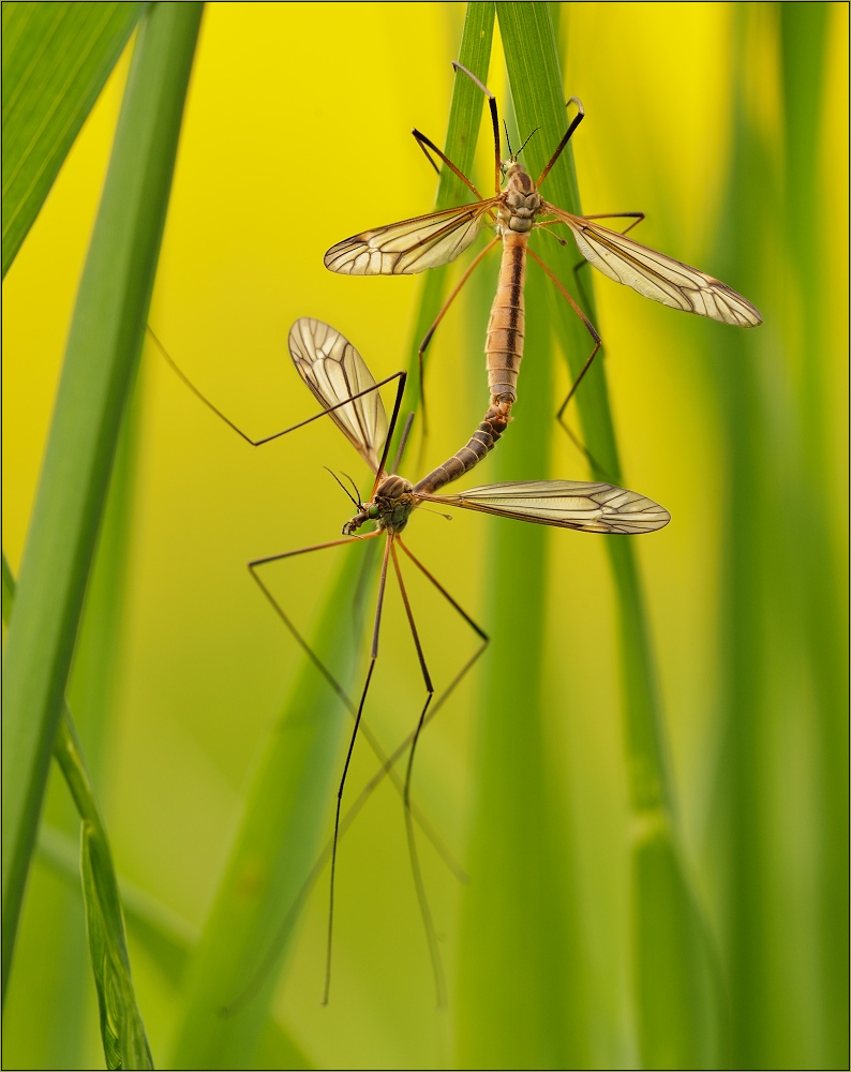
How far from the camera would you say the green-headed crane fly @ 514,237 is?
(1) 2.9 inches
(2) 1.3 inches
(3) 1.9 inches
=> (1) 2.9 inches
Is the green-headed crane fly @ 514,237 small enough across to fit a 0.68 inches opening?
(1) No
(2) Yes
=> (1) No
